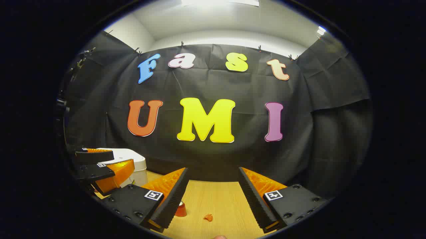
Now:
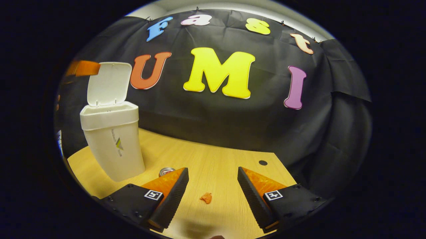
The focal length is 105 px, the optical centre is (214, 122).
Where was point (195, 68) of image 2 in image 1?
[185, 119]
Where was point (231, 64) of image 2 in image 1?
[215, 113]
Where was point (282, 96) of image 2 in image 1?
[262, 133]
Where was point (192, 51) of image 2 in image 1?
[181, 102]
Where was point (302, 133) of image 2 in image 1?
[288, 158]
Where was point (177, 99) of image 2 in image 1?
[173, 146]
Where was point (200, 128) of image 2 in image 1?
[196, 169]
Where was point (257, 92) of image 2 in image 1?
[239, 135]
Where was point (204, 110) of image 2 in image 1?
[197, 154]
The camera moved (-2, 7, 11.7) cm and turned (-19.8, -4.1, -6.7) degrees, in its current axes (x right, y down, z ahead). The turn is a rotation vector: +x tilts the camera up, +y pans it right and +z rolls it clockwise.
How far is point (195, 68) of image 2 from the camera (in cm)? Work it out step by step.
Same point in image 1: (185, 119)
Lens distortion: too large to triangulate
Estimated depth: about 51.2 cm
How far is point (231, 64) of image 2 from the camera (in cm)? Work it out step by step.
Same point in image 1: (215, 113)
Lens distortion: too large to triangulate
Estimated depth: about 48.4 cm
